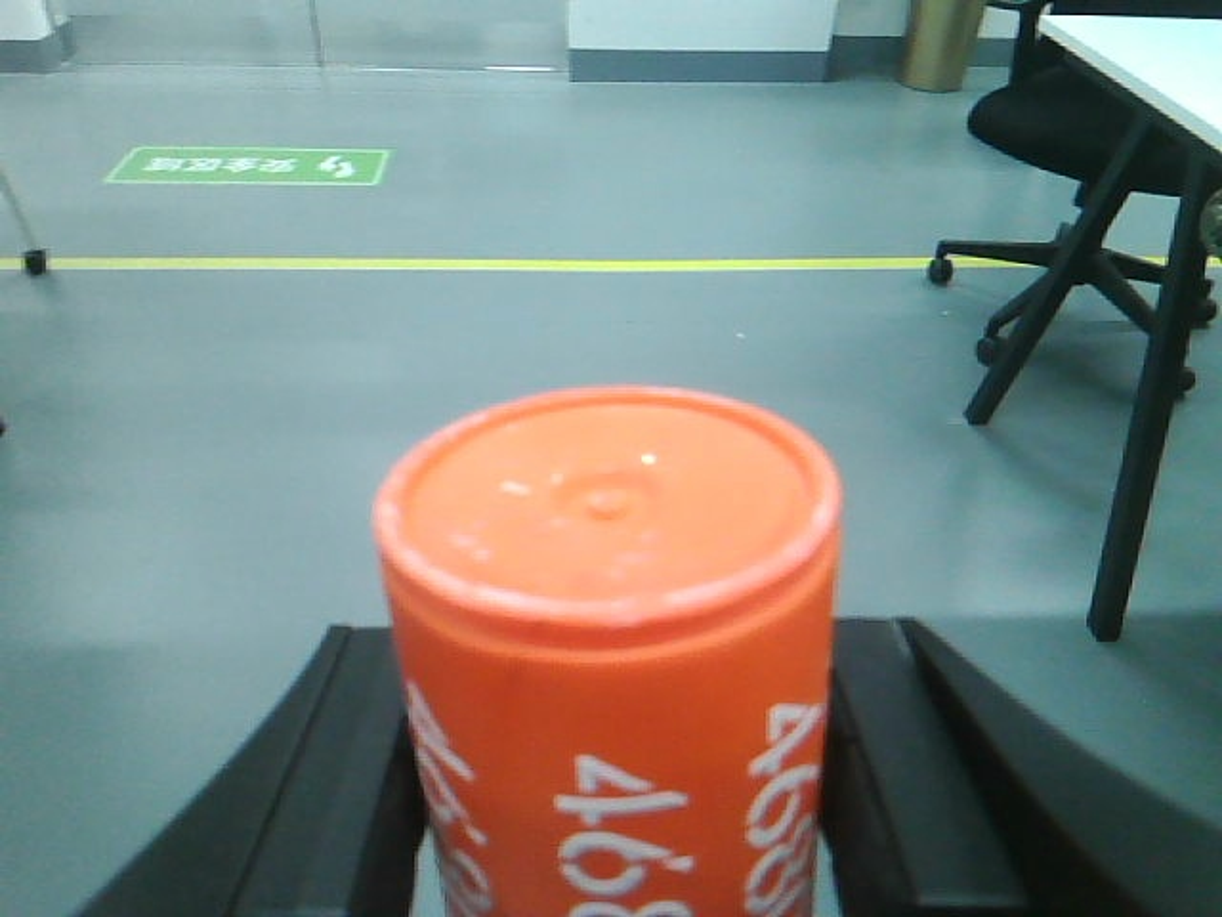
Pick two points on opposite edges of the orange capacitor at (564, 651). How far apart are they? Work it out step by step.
True span ≈ 3.8 cm
Edge pixels: (398, 651), (829, 651)
Apparent span = 829 - 398 = 431 px
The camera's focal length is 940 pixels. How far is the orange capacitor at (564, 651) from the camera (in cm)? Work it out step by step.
Distance = focal length · true span / apparent span = 940 · 3.8 / 431 = 8.3 cm
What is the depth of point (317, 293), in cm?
215.9
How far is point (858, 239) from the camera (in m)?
2.502
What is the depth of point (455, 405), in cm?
182.8
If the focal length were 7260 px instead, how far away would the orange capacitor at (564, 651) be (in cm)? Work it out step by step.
Distance = focal length · true span / apparent span = 7260 · 3.8 / 431 = 64.0 cm
